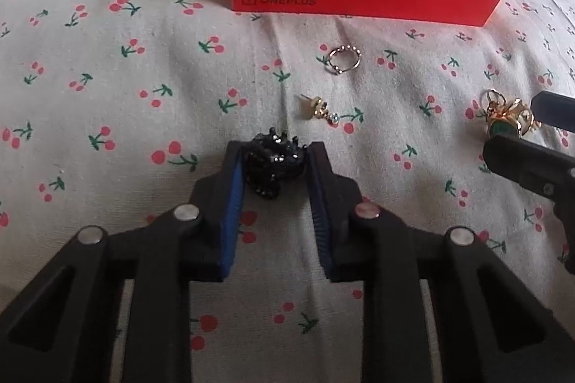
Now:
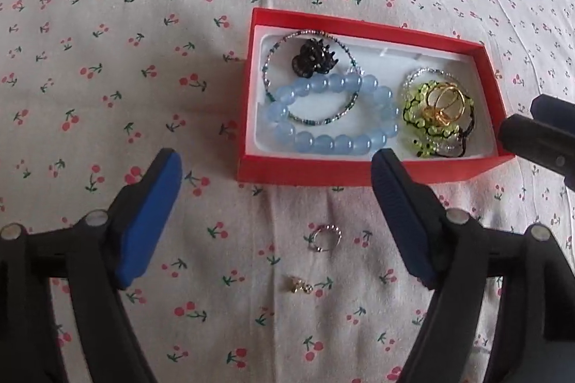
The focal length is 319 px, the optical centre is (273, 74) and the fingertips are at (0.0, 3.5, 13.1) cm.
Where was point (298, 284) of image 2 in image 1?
[318, 106]
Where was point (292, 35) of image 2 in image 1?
out of view
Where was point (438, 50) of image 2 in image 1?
out of view
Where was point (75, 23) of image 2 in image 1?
out of view
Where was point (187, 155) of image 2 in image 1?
out of view
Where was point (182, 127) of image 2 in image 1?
out of view
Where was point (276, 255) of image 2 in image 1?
[285, 69]
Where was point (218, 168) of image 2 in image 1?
out of view
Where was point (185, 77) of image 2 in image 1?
out of view
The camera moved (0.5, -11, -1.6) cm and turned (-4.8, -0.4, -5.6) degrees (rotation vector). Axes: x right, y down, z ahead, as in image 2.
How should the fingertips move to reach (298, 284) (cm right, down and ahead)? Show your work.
In image 1: (318, 106)
Lens distortion: too large to triangulate
Depth: about 14.7 cm
Right of the camera: about 1.4 cm
Down from the camera: about 11.6 cm
Offset = (right, down, depth) - fingertips = (1.4, 11.6, 14.7) - (0.0, 3.5, 13.1) = (1.4, 8.1, 1.6) cm
Between the fingers? no
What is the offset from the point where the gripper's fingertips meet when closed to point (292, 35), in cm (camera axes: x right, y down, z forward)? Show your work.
In image 1: out of view, so can't triangulate
Depth: about 18.1 cm
Right of the camera = (x - centre x) * depth / focal length = (292 - 273) * 18.1 / 319 = 1.1 cm
Down from the camera = (y - centre y) * depth / focal length = (35 - 74) * 18.1 / 319 = -2.2 cm
Offset = (right, down, depth) - fingertips = (1.1, -2.2, 18.1) - (0.0, 3.5, 13.1) = (1.1, -5.7, 5.0) cm
Between the fingers? no
